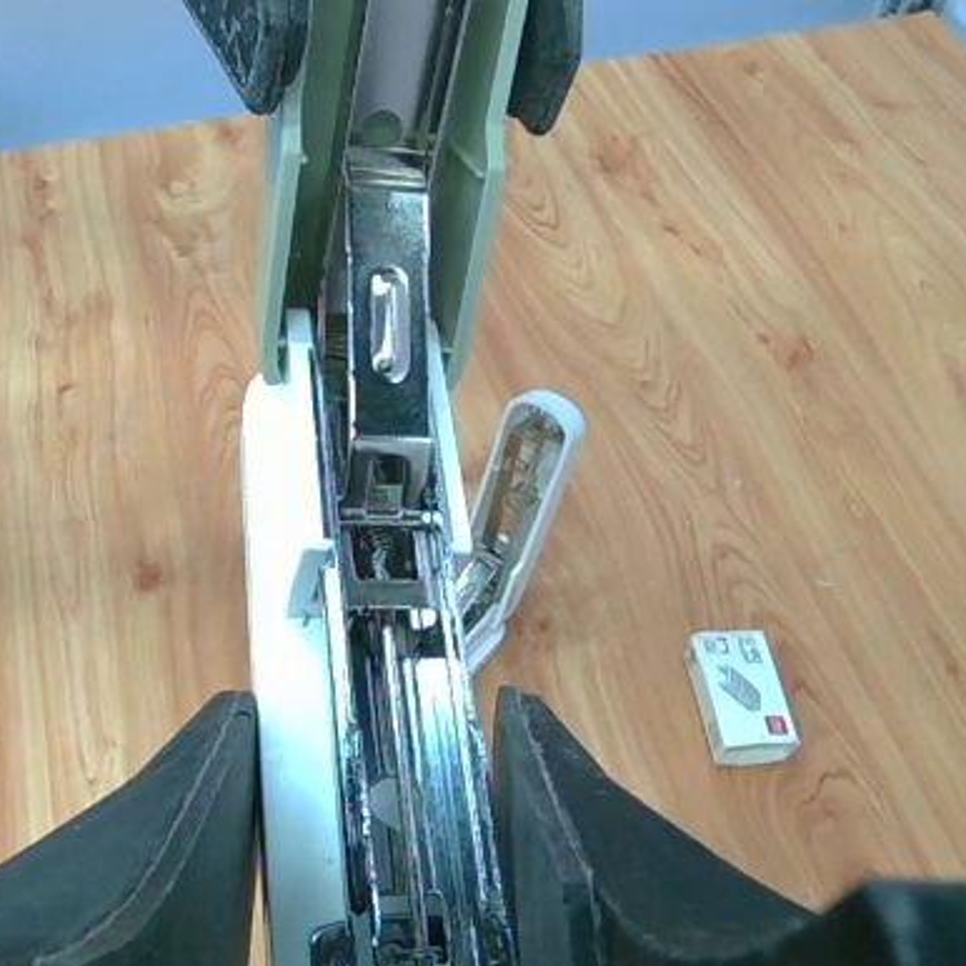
the small staple box grasp width: 3.6 centimeters
the small staple box distance from viewpoint: 42.3 centimeters
the small staple box maximum length: 5.7 centimeters
